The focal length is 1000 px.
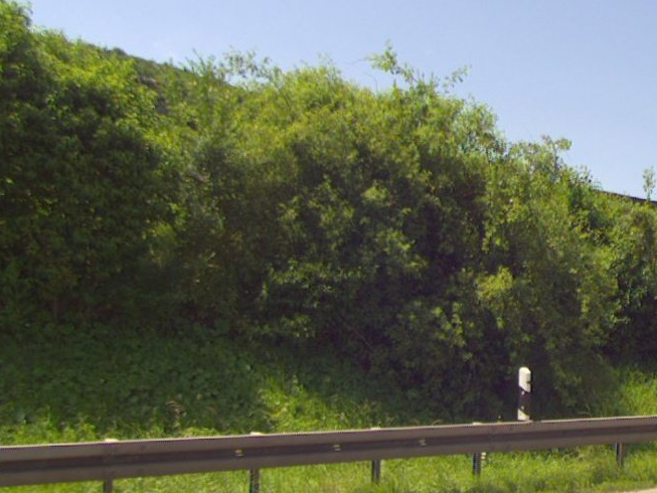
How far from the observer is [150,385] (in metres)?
12.4

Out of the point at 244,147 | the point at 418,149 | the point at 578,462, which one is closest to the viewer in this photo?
the point at 578,462

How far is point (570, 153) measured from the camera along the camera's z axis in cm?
1543

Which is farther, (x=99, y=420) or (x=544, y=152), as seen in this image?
(x=544, y=152)

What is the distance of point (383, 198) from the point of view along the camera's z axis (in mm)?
14456

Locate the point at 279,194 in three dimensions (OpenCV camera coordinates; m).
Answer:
(-0.65, -0.69, 14.60)

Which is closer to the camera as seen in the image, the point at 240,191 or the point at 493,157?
the point at 240,191

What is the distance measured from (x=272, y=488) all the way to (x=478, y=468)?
2.44 m

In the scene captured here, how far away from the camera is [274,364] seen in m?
13.7

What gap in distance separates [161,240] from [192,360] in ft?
4.91

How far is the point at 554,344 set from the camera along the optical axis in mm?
14020

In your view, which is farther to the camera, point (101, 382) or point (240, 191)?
point (240, 191)

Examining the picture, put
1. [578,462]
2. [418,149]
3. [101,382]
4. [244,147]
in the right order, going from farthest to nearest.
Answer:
[418,149] > [244,147] > [101,382] > [578,462]

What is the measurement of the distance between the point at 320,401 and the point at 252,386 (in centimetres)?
90

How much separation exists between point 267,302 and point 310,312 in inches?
24.3

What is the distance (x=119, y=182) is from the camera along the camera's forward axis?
13.5m

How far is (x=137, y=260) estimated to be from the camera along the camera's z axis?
15101mm

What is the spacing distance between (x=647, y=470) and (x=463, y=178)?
18.9 ft

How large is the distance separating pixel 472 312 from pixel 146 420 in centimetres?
486

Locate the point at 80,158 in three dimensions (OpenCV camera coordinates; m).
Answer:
(-2.92, -0.98, 12.93)

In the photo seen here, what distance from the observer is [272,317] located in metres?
14.1

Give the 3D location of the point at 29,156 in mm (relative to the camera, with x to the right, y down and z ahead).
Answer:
(-3470, -980, 12777)

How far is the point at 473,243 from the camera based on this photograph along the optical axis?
15.8m
